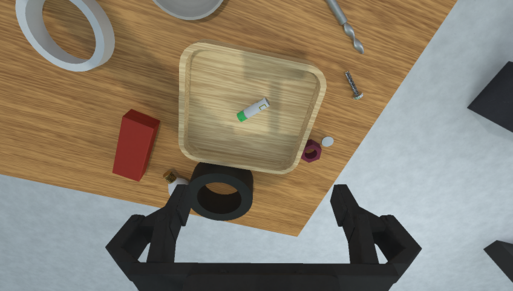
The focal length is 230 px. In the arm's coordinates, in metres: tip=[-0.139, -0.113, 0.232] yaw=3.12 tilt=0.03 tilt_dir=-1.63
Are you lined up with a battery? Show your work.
Battery: at (253, 109)
Going straight down, the gripper lands at: (260, 89)
Offset right in the picture ≈ -0.010 m
Offset up in the picture ≈ -0.024 m
Picture right, in the arm's axes = (cos(yaw), sin(yaw)) = (cos(3.12), sin(3.12)) = (-1.000, 0.022)
Picture up, in the arm's axes = (-sin(yaw), cos(yaw)) = (-0.022, -1.000)
Move = offset right · picture right + offset up · picture up = -0.010 · (-1.000, 0.022) + (-0.024) · (-0.022, -1.000) = (0.011, 0.024) m
Target = tip + move = (-0.139, -0.113) + (0.011, 0.024) = (-0.128, -0.089) m
Length of the move = √(0.011² + 0.024²) = 0.026 m
Lined up (within 0.02 m)? 0.026 ≥ 0.02, so no
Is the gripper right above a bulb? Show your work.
Bulb: at (173, 181)
Going straight down, the gripper lands at: (260, 89)
Offset right in the picture ≈ -0.153 m
Offset up in the picture ≈ -0.155 m
Picture right, in the arm's axes = (cos(yaw), sin(yaw)) = (cos(3.12), sin(3.12)) = (-1.000, 0.022)
Picture up, in the arm's axes = (-sin(yaw), cos(yaw)) = (-0.022, -1.000)
Move = offset right · picture right + offset up · picture up = -0.153 · (-1.000, 0.022) + (-0.155) · (-0.022, -1.000) = (0.156, 0.152) m
Target = tip + move = (-0.139, -0.113) + (0.156, 0.152) = (0.017, 0.039) m
Length of the move = √(0.156² + 0.152²) = 0.218 m
Lined up (within 0.02 m)? 0.218 ≥ 0.02, so no
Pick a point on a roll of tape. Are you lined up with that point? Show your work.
Roll of tape: at (218, 202)
Going straight down, the gripper lands at: (260, 89)
Offset right in the picture ≈ -0.081 m
Offset up in the picture ≈ -0.211 m
Picture right, in the arm's axes = (cos(yaw), sin(yaw)) = (cos(3.12), sin(3.12)) = (-1.000, 0.022)
Picture up, in the arm's axes = (-sin(yaw), cos(yaw)) = (-0.022, -1.000)
Move = offset right · picture right + offset up · picture up = -0.081 · (-1.000, 0.022) + (-0.211) · (-0.022, -1.000) = (0.086, 0.209) m
Target = tip + move = (-0.139, -0.113) + (0.086, 0.209) = (-0.053, 0.096) m
Length of the move = √(0.086² + 0.209²) = 0.226 m
Lined up (within 0.02 m)? 0.226 ≥ 0.02, so no
